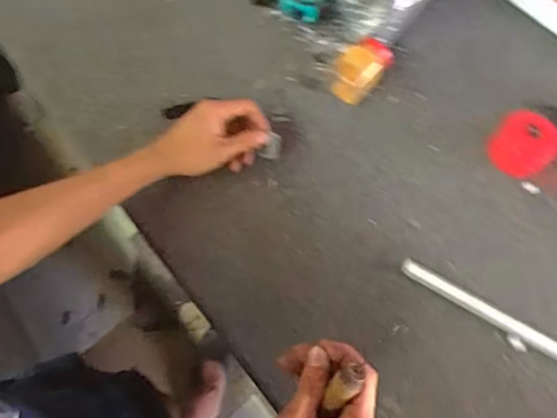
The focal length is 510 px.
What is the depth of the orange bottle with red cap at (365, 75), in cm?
67.3
